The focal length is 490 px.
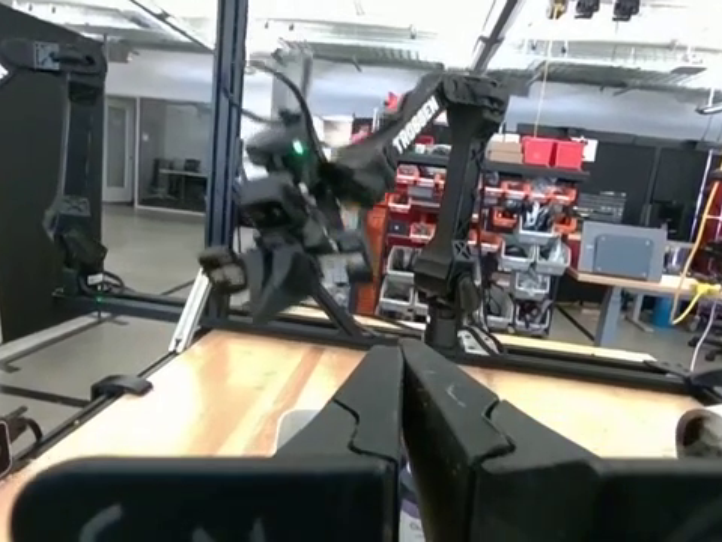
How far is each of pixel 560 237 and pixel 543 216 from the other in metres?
0.12

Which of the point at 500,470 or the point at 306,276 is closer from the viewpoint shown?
the point at 500,470

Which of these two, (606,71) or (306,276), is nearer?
(306,276)

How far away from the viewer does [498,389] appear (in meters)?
0.66

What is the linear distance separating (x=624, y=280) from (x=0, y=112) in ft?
9.80

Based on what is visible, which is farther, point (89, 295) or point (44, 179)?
point (44, 179)

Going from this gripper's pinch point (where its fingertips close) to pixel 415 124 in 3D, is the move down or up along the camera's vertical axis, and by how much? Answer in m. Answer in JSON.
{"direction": "up", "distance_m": 0.205}

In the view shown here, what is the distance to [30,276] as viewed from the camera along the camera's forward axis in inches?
99.59

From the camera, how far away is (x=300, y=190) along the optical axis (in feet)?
1.55

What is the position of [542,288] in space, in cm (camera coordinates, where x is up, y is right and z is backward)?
(-8.1, 85.3, -230.2)

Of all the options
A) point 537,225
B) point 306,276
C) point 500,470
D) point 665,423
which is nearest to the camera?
point 500,470

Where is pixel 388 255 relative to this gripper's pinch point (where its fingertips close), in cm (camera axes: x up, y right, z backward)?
(9.8, 13.0, -233.6)

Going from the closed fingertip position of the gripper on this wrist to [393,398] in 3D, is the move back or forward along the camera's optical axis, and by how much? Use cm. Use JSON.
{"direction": "back", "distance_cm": 3.4}

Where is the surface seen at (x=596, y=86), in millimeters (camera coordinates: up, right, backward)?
(1655, 2112, -4379)

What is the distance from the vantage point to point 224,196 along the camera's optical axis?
28.60 inches

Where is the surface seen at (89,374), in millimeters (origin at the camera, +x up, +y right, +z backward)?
(-502, -1324, -2327)

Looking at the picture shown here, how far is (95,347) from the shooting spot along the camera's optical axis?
2635 millimetres

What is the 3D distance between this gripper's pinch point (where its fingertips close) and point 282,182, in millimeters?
369

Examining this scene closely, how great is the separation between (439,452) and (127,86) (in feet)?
17.09

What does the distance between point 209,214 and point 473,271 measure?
1.335 feet

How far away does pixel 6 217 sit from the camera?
2357 millimetres

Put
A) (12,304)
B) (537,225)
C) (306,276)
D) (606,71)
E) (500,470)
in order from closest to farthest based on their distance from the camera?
(500,470)
(306,276)
(537,225)
(12,304)
(606,71)

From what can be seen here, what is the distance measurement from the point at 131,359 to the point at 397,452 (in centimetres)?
282.5

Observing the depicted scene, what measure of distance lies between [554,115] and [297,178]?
4517mm

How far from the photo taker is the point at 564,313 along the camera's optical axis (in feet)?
11.08

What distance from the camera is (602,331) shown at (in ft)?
8.36

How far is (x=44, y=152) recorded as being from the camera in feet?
8.19
